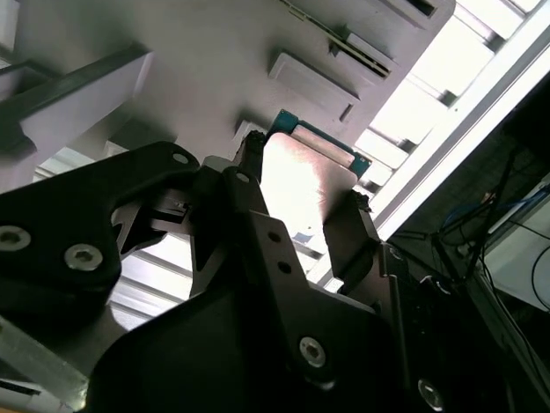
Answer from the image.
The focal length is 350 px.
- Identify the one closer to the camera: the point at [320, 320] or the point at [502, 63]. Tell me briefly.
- The point at [320, 320], it seems.
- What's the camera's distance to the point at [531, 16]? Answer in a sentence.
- The depth is 20.0 centimeters.
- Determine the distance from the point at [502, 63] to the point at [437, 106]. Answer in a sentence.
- I'd say 4.3 centimeters.
